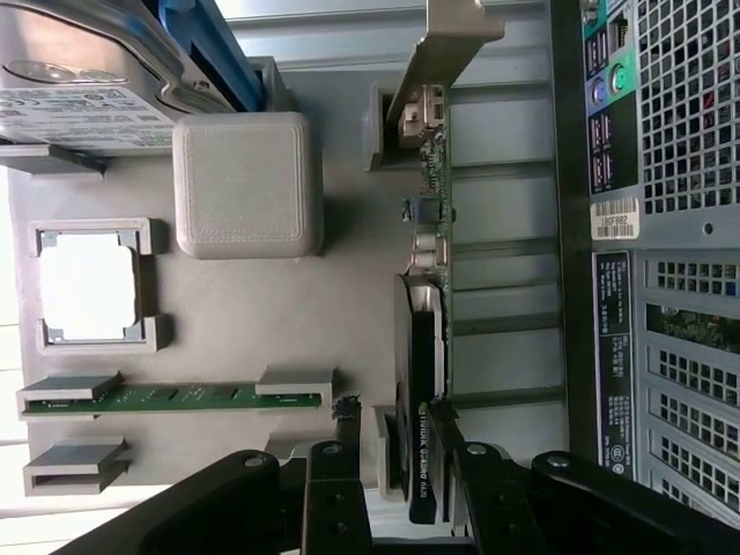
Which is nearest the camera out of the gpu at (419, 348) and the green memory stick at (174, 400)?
gpu
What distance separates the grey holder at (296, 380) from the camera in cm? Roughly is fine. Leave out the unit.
21
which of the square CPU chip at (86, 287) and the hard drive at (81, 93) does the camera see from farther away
square CPU chip
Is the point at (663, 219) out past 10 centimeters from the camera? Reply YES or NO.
YES.
